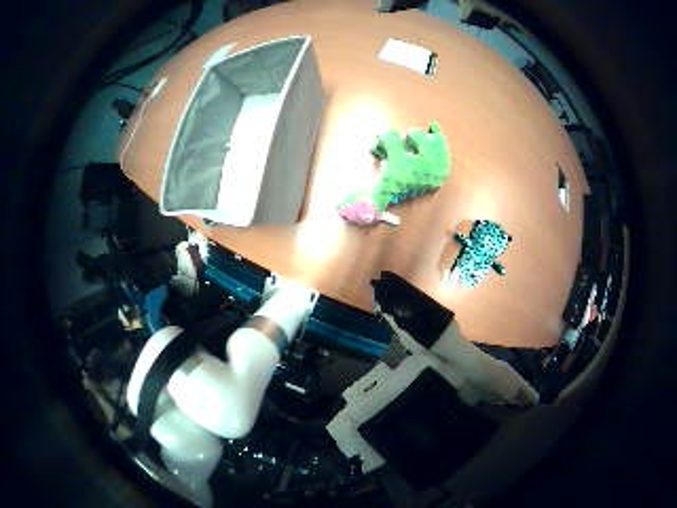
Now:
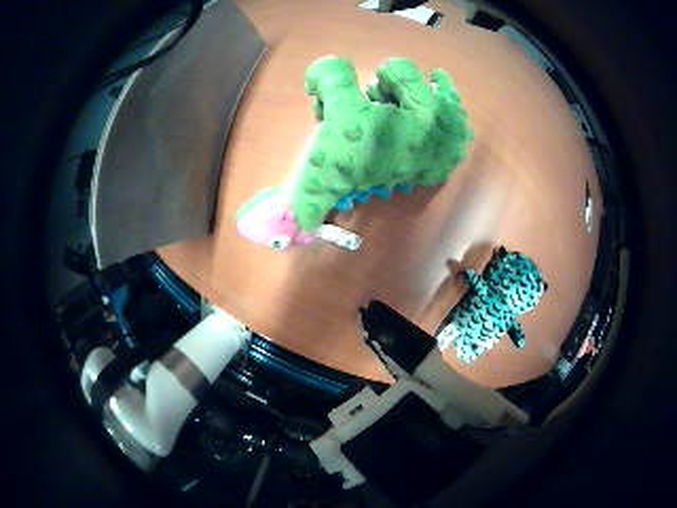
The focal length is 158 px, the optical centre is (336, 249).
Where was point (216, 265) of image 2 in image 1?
[300, 245]
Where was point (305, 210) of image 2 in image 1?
[379, 202]
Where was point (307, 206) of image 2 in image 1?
[380, 200]
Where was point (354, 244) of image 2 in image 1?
[398, 222]
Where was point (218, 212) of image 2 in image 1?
[306, 207]
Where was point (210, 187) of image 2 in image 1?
[303, 190]
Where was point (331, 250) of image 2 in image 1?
[385, 227]
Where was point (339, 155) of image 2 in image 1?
[397, 178]
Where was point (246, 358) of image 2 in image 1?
[303, 332]
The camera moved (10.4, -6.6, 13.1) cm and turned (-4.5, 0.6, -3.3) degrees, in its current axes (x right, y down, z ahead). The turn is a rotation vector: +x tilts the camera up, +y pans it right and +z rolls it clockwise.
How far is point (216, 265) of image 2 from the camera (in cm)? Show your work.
In image 1: (300, 245)
Lens distortion: too large to triangulate
Depth by eye ≈ 20.8 cm
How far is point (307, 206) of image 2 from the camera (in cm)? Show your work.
In image 1: (380, 200)
Lens distortion: small
Without the rotation = (380, 200) rotated by (4.5, -0.6, 3.3) degrees = (383, 189)
Disparity in x = 383 − 307 = 76 px
Pixels from centre = 383 − 336 = 47 px
Depth = (focal length × move right − pixels from centre × move ahead) / disparity = (158 × 10.4 − 47 × 13.1) / 76 = (1643.2 − 615.7) / 76 = 1027.5 / 76 = 13.5 cm
